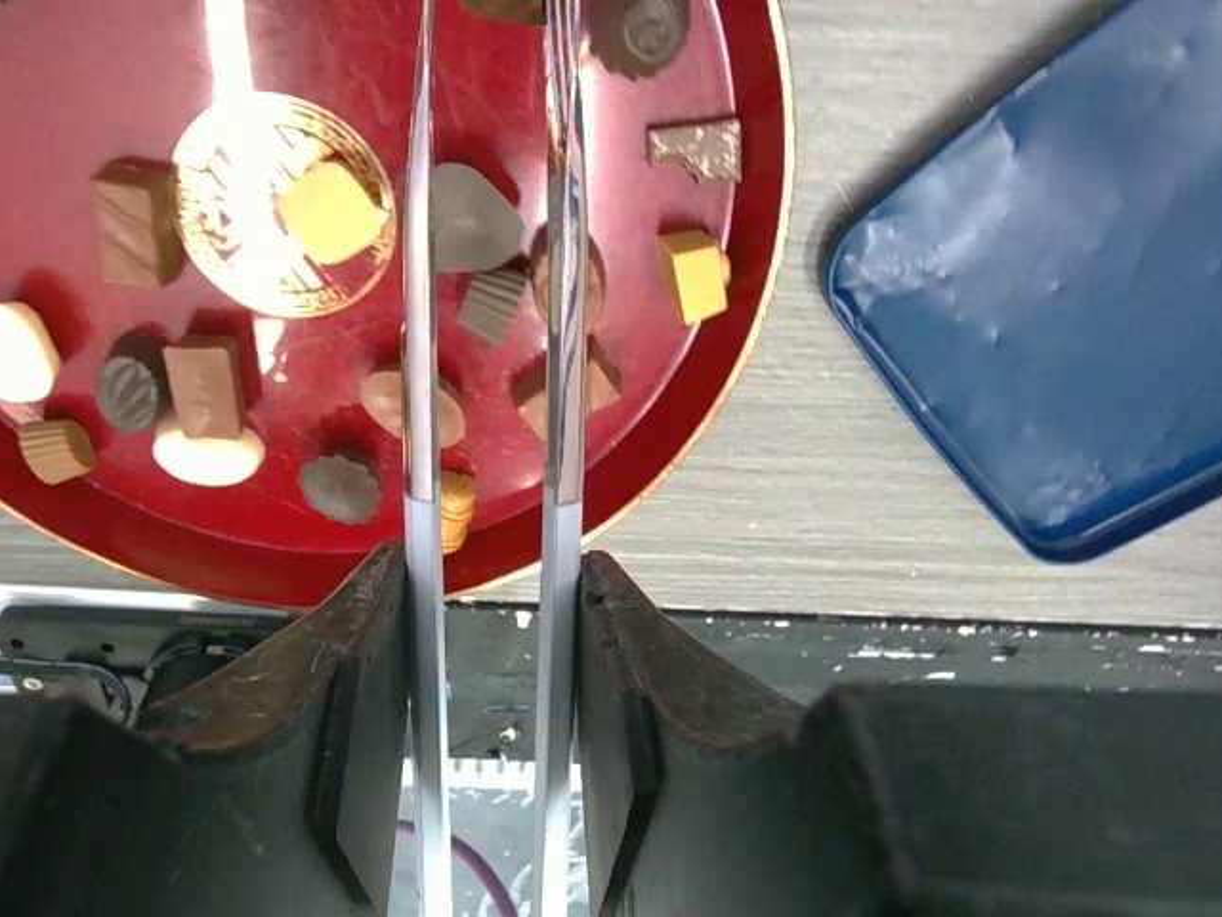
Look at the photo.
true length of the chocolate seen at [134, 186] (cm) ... 3.7
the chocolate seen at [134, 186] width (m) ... 0.022
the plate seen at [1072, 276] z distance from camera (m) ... 0.268
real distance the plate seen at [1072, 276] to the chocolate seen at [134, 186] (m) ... 0.297
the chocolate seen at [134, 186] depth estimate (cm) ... 24.1
